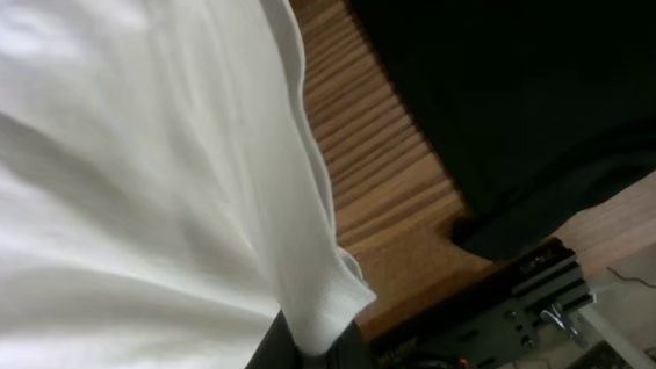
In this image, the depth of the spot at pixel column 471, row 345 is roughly 29 cm.
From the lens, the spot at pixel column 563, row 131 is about 24 cm away.
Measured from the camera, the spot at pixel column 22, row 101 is 20 cm away.
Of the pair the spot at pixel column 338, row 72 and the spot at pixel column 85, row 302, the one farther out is the spot at pixel column 85, row 302.
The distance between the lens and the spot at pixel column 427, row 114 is 22 cm.
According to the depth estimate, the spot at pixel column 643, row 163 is 25 cm from the camera.
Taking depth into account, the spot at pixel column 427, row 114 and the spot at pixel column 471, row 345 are 18 cm apart.
